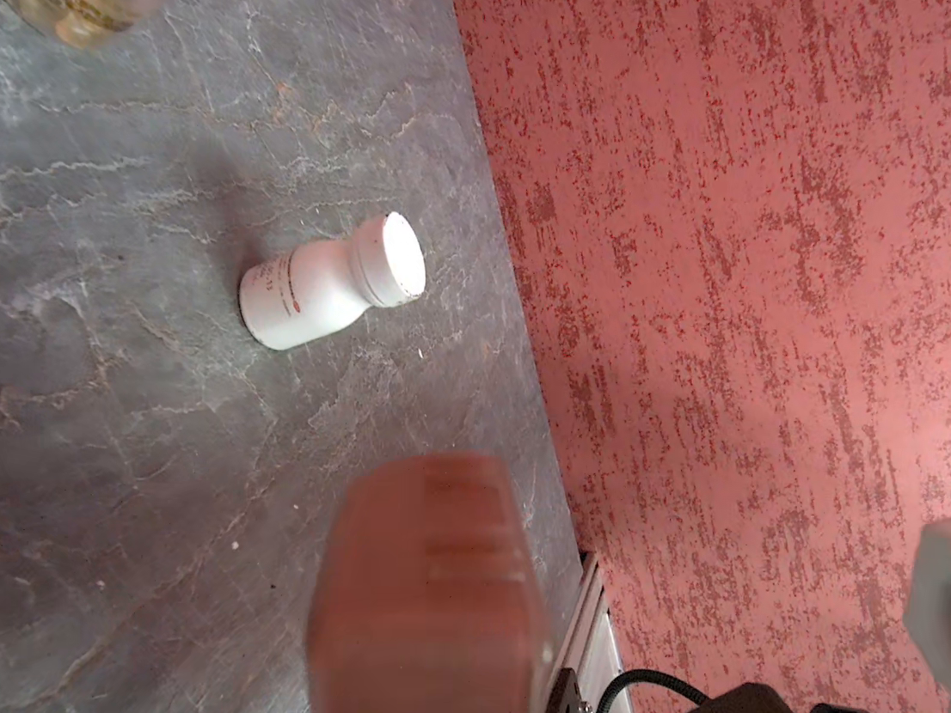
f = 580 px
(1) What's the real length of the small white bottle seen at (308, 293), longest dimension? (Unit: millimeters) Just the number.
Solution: 78
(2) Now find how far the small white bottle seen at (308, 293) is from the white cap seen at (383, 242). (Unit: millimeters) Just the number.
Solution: 37
